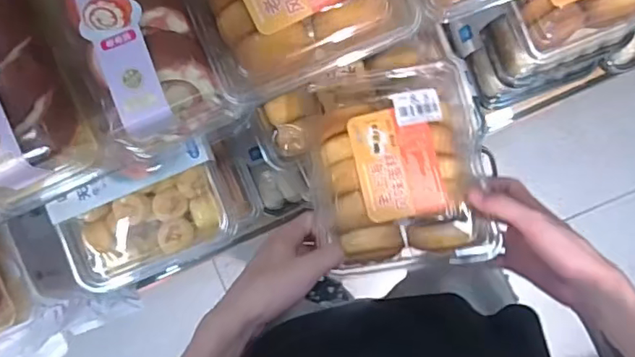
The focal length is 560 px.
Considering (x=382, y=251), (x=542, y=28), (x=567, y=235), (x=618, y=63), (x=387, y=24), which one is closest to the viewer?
(x=387, y=24)

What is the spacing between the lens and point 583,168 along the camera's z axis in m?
1.322

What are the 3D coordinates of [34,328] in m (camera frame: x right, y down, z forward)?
(-0.327, 0.173, 0.643)

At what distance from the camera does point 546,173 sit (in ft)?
4.375

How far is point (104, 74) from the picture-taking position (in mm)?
394

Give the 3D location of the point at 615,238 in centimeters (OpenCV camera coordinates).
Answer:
(70.3, 14.1, 131.4)

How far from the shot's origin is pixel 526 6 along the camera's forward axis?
549mm

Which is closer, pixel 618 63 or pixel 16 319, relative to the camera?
pixel 16 319

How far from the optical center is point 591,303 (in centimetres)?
42.8

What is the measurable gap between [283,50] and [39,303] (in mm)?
410

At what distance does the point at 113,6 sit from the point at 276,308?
250mm

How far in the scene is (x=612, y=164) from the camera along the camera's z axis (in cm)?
131.0

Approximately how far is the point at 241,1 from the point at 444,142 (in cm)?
21.9

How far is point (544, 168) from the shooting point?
1330 mm

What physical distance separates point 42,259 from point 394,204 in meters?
0.402

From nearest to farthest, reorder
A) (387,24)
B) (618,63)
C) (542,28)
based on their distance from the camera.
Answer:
1. (387,24)
2. (542,28)
3. (618,63)

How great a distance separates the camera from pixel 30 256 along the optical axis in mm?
605

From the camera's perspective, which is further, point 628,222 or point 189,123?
point 628,222

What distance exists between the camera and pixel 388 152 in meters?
0.492

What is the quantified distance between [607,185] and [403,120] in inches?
40.27

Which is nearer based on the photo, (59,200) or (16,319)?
(59,200)

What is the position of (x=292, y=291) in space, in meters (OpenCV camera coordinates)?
(-0.019, 0.087, 0.427)

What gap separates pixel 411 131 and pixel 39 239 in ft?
1.377
